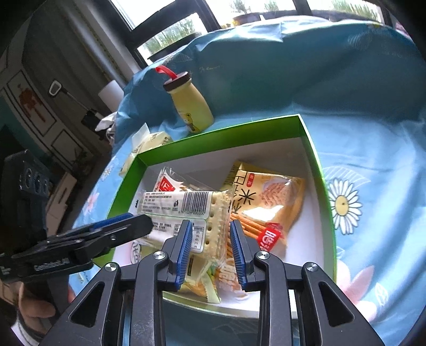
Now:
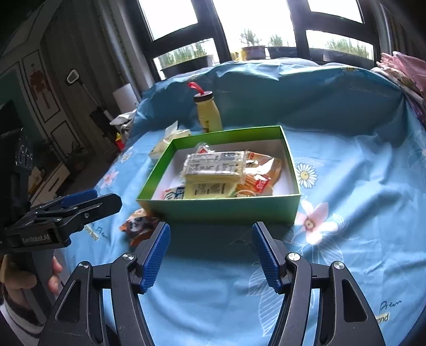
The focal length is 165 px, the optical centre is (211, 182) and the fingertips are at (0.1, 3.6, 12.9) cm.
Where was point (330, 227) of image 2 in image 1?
[366, 313]
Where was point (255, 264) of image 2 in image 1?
out of view
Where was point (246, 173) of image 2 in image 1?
[241, 217]
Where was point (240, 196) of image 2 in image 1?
[228, 270]
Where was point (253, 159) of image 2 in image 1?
[253, 187]
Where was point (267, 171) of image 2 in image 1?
[279, 210]
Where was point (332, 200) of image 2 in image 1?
[381, 257]
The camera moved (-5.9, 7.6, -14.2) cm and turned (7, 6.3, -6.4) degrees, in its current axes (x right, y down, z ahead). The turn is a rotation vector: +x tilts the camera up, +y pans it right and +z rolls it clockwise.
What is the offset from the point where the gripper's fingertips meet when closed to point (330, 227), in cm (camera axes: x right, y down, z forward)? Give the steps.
In image 1: (366, 313)
Lens distortion: too large to triangulate
Depth ≈ 19.9 cm
Right of the camera ≈ 18.3 cm
Down from the camera ≈ 7.0 cm
From the fingertips = (right, down, depth) − fingertips = (18.3, 7.0, 19.9) − (0.1, 3.6, 12.9) = (18.2, 3.4, 7.0) cm
Between the fingers? no
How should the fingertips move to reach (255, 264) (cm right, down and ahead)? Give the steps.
In image 1: out of view, so can't triangulate
Depth ≈ 20.9 cm
Right of the camera ≈ 6.4 cm
Down from the camera ≈ 11.7 cm
From the fingertips = (right, down, depth) − fingertips = (6.4, 11.7, 20.9) − (0.1, 3.6, 12.9) = (6.3, 8.1, 8.0) cm
Between the fingers? no
